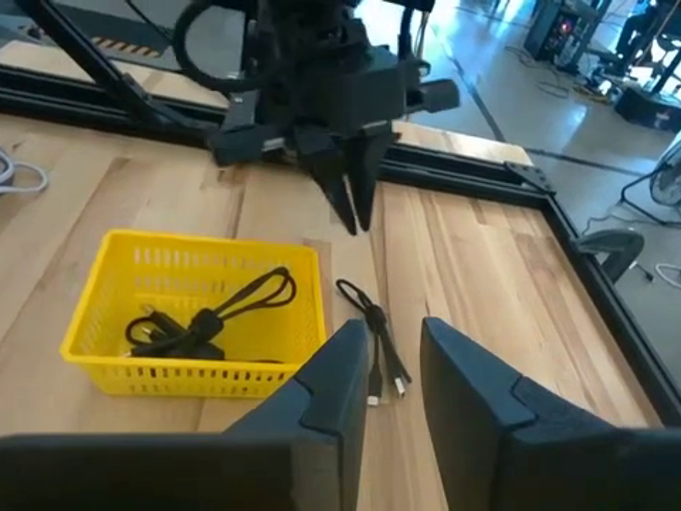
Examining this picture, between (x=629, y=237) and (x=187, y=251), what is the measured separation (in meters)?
0.494

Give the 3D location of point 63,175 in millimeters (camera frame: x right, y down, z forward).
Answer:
(-267, -77, 450)

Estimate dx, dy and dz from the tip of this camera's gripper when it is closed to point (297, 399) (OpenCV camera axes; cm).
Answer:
(-2.0, 0.1, -4.3)

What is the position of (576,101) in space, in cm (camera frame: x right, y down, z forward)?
(202.8, -132.0, 388.0)

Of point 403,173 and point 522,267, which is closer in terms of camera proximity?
point 522,267

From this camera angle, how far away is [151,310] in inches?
13.41

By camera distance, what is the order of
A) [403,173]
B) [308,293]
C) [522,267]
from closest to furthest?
[308,293]
[522,267]
[403,173]

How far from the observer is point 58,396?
0.297 meters

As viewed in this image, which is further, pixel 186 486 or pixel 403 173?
pixel 403 173

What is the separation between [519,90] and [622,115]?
38.53 inches

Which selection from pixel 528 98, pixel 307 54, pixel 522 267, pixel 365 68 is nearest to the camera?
pixel 365 68

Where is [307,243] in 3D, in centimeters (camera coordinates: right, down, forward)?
(-3.3, -1.2, 46.0)

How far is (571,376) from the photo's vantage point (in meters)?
0.408

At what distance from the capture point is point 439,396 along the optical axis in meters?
0.091

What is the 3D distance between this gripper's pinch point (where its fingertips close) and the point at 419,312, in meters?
0.322

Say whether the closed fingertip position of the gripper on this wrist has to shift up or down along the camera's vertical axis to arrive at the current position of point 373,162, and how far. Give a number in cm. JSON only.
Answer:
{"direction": "up", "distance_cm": 8.7}

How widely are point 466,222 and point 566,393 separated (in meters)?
0.233

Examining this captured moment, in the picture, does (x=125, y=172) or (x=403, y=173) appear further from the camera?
(x=403, y=173)

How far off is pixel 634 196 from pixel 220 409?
3.086 meters

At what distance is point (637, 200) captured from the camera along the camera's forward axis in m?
2.707

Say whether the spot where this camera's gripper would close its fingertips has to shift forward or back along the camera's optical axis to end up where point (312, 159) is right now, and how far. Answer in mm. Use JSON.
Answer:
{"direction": "forward", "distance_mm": 207}

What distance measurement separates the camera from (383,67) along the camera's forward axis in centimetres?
25.9

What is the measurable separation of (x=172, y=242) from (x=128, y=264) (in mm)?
37

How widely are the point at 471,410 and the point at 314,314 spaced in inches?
9.92

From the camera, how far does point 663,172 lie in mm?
2556

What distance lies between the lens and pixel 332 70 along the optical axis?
0.876 ft

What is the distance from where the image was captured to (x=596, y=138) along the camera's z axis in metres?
3.328
